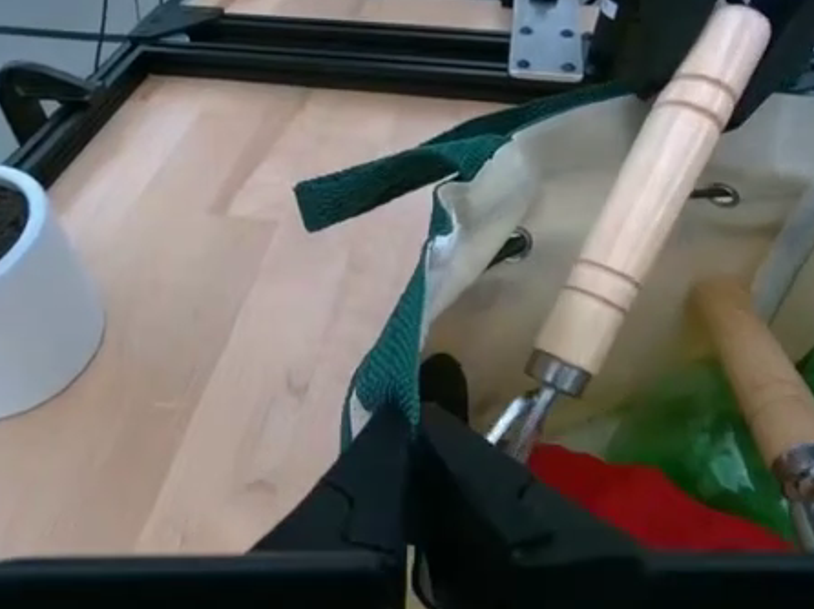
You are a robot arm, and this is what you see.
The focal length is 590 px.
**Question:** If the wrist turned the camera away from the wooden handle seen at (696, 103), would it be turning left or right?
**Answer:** left

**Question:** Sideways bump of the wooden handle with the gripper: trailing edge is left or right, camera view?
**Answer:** left

